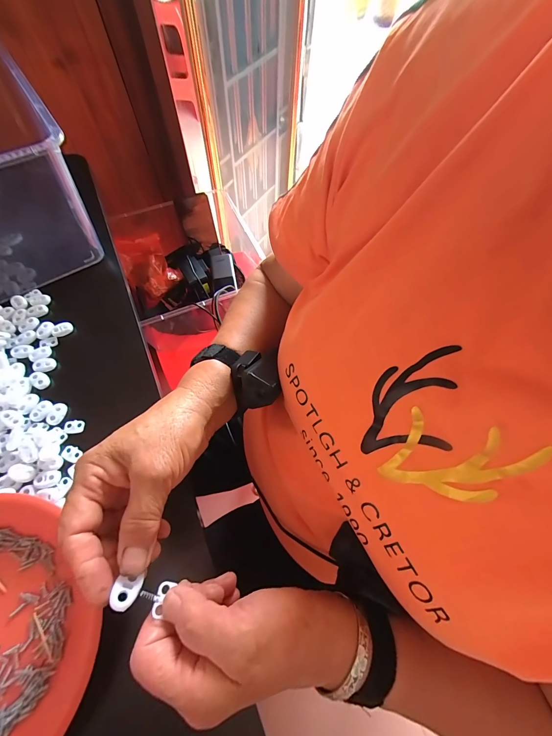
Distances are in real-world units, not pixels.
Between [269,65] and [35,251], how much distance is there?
67.8cm

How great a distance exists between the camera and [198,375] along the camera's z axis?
9.81 inches

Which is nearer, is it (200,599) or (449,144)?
(449,144)

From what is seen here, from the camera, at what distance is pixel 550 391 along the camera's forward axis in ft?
0.41

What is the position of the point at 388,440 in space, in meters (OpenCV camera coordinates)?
(0.065, 0.042, 0.172)

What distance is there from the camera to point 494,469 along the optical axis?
0.14 meters

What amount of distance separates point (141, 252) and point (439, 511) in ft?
2.45

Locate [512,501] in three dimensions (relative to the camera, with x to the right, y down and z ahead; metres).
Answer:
(0.110, 0.062, 0.139)

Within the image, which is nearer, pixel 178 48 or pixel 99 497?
pixel 99 497

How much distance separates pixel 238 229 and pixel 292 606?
0.79m

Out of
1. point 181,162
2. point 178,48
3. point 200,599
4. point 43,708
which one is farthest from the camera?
point 178,48

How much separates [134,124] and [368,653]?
927 millimetres

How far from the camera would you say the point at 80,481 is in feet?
0.61

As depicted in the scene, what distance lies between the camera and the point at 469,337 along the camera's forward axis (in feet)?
0.48

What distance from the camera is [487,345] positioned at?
0.14 metres

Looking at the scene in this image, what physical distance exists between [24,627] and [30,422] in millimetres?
173

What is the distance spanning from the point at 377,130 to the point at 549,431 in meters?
0.17

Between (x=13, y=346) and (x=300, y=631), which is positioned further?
(x=13, y=346)

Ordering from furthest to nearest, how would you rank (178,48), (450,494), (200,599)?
(178,48) → (200,599) → (450,494)

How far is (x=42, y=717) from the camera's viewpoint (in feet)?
0.68

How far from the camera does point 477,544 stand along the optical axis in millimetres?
147

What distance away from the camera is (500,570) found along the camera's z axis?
141mm

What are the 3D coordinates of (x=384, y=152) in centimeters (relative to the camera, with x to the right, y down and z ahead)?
(6.0, -11.9, 16.4)
